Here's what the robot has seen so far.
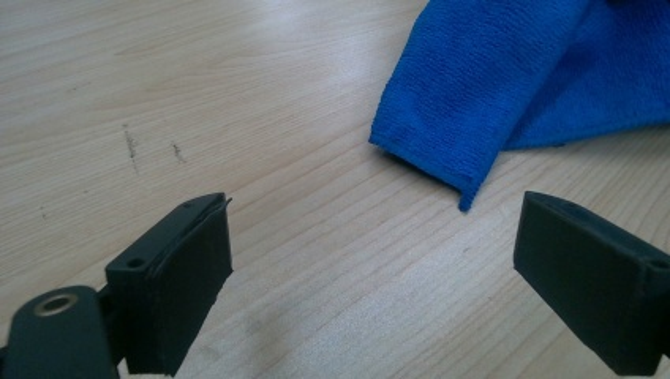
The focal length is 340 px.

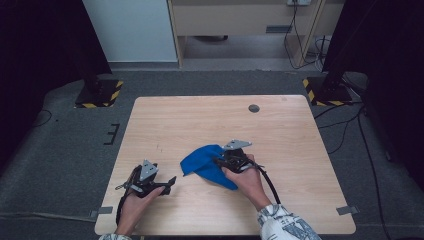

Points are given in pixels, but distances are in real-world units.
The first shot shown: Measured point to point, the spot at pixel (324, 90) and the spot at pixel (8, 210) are 16.7cm apart.
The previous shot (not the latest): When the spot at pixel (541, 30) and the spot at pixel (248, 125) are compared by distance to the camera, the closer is the spot at pixel (541, 30).
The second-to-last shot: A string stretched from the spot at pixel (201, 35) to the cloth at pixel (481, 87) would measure 19.8cm.
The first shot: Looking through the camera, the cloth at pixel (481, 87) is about 15.9cm away.
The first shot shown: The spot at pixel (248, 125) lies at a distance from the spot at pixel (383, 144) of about 7.6cm.
